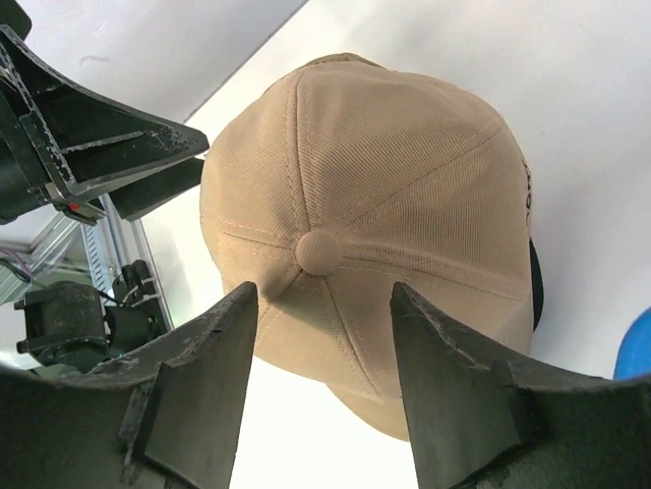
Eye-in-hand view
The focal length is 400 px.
Q1. Roughly how much farther back than the point at (576, 322) is the point at (82, 293)?
A1. Roughly 13.2 centimeters farther from the camera.

Q2. In this picture, how far from the camera is the point at (580, 302)?
A2. Looks like 31.7 centimeters.

Q3. Looking at this photo, what's the depth of the point at (291, 308)?
A3. The depth is 16.3 centimeters.

Q4. What's the distance from my viewpoint to the point at (407, 463)?
A4. The point at (407, 463) sits about 35.6 centimeters away.

Q5. Determine whether the point at (140, 31) is located at a distance greater than 35 centimeters from the camera. Answer yes or no.
A5. Yes.

